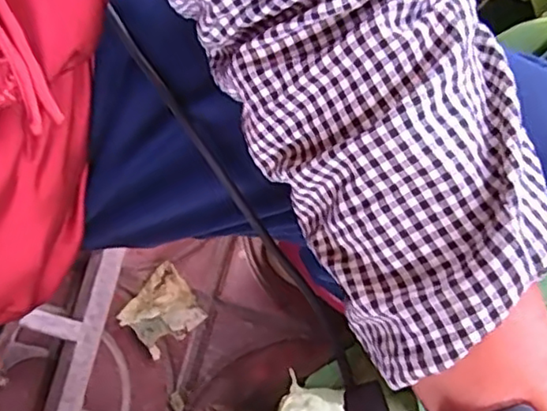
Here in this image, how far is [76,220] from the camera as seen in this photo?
35.5 cm

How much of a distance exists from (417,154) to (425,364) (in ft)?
0.25

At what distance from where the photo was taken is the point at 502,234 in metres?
0.22

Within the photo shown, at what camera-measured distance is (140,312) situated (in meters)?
0.71

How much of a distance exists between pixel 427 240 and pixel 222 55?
0.14 m

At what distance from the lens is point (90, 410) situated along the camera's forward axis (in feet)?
2.22

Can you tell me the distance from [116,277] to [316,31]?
522mm

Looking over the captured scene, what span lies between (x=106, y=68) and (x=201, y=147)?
0.233 ft

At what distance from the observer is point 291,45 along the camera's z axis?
0.838 feet

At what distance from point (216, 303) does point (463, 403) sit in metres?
0.52

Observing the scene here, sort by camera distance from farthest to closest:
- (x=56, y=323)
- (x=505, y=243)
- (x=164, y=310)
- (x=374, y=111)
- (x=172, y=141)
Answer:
(x=164, y=310) > (x=56, y=323) > (x=172, y=141) > (x=374, y=111) > (x=505, y=243)

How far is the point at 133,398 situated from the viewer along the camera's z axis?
0.69 meters

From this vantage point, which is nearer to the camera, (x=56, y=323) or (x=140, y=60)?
(x=140, y=60)

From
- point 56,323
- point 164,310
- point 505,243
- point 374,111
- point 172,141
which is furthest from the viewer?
point 164,310

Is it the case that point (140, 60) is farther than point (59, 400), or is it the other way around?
point (59, 400)

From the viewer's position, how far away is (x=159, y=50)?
327mm

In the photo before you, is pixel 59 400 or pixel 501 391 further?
pixel 59 400

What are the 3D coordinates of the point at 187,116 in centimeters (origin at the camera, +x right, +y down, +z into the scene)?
(-4.4, -4.5, 31.9)

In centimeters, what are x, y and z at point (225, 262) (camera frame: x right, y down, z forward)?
(-5.7, 6.8, 74.3)

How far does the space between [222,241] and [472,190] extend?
0.54 meters

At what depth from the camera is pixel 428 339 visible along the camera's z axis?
22.7 centimetres

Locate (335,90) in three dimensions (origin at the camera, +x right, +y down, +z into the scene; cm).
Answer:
(2.4, -4.4, 24.4)

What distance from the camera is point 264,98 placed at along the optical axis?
25.8cm
